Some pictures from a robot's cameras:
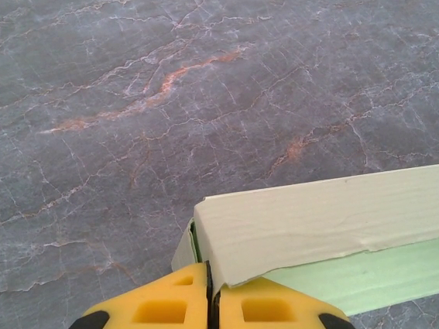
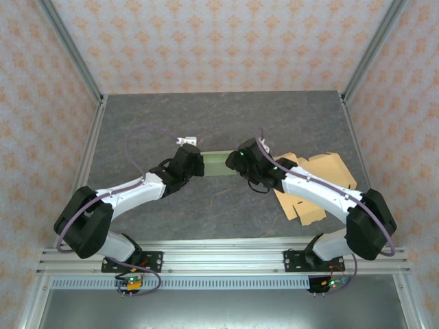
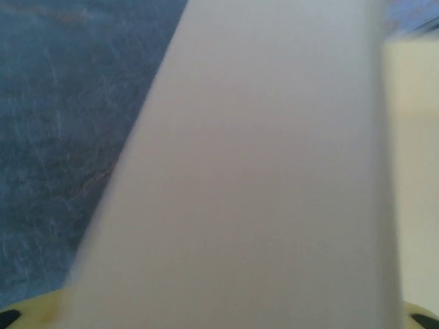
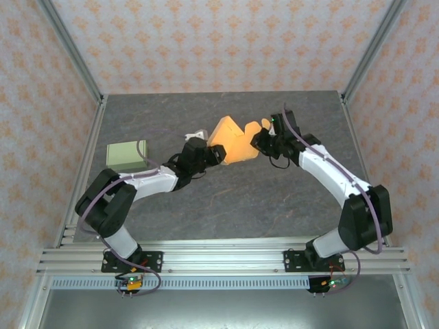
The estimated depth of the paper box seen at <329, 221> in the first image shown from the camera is 10 cm.
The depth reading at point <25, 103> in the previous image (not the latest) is 16 cm.
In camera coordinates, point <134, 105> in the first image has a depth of 23 cm.
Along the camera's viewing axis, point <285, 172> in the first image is 23 cm out.
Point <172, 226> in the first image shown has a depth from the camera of 20 cm.
